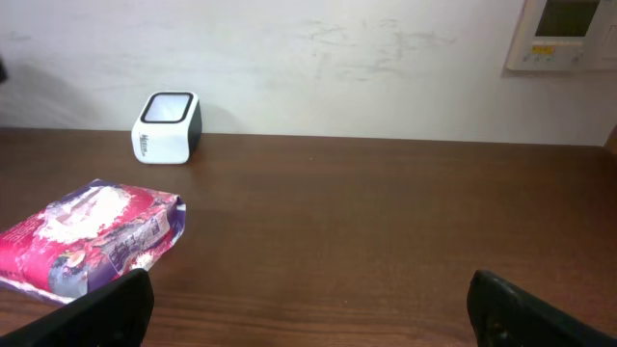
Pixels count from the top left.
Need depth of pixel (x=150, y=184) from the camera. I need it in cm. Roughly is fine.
46 centimetres.
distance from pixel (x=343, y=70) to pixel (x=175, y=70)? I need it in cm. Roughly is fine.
Roughly 31 centimetres in a straight line.
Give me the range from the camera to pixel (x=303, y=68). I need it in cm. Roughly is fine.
About 57 centimetres from the camera.
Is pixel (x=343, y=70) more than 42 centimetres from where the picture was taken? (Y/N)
Y.
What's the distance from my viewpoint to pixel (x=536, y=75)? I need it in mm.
Somewhere near 555 millimetres.
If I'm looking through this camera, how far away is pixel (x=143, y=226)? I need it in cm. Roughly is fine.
The camera is 29 centimetres from pixel (x=143, y=226).
